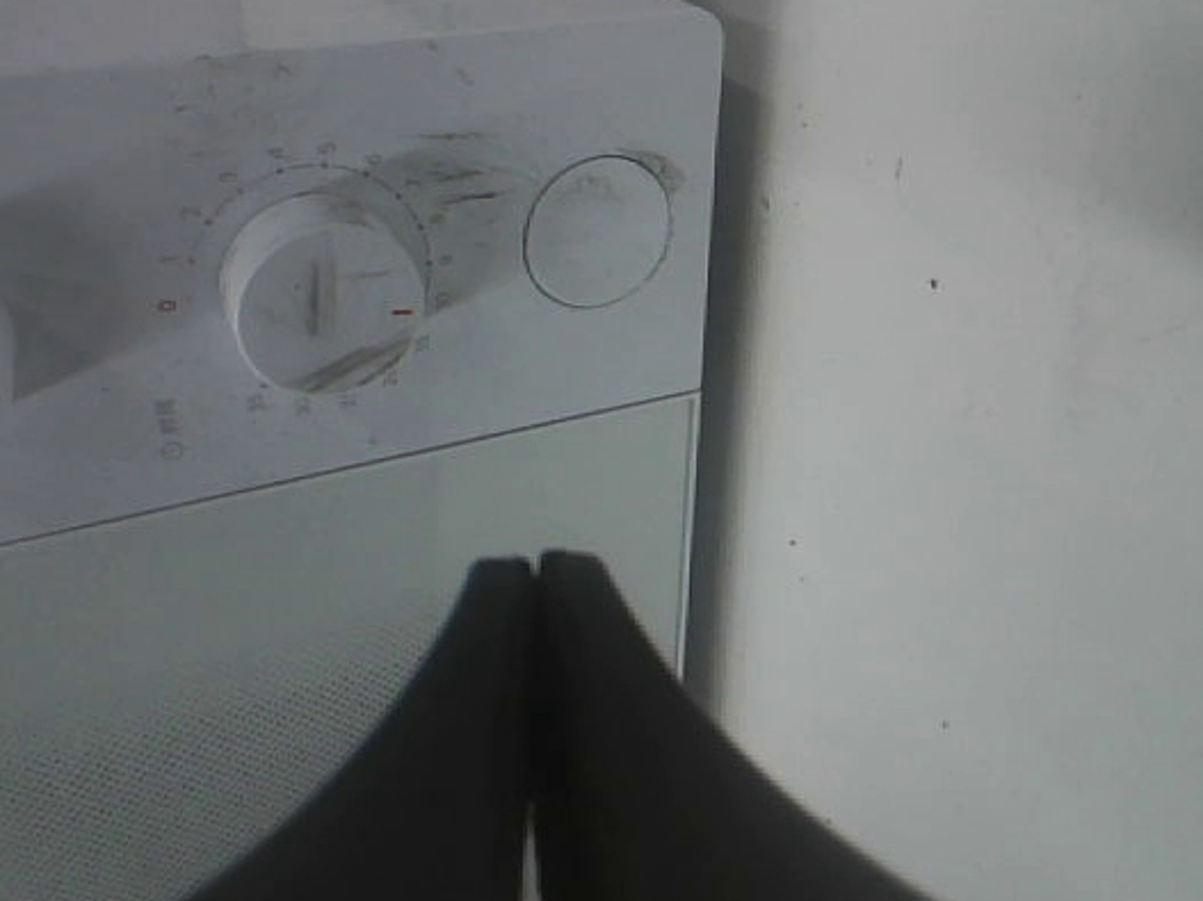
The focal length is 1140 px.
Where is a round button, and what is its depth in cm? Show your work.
Pixel: (599, 233)
Edges: (598, 158), (598, 306)
Size in the image = 306 - 158 = 148 px
True size ≈ 3.4 cm
Depth = focal length × true size / size in the image = 1140 × 3.4 / 148 = 26.2 cm
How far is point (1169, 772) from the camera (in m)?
0.183
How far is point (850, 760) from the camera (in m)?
0.275
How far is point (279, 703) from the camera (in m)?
0.276
